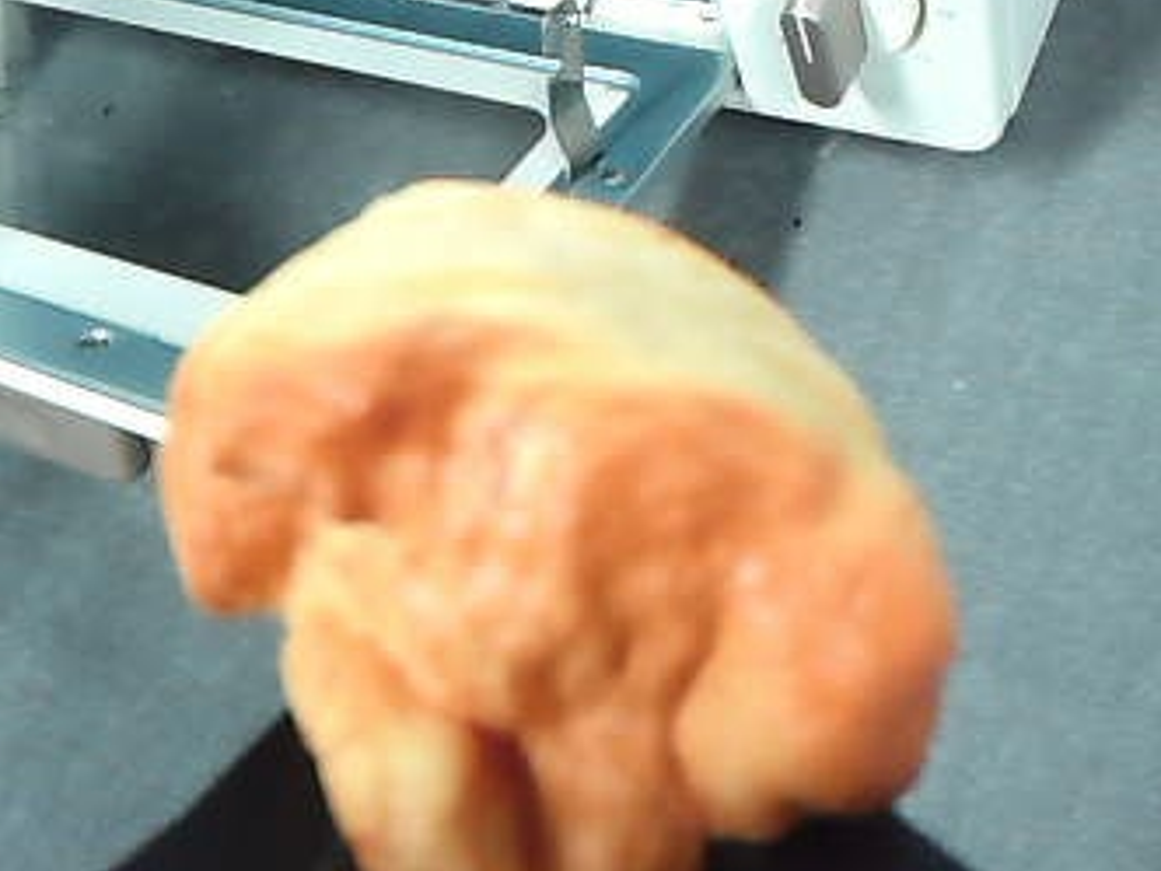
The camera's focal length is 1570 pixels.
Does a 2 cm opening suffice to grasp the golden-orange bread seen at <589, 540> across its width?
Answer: nope
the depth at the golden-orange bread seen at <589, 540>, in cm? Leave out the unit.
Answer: 7.8
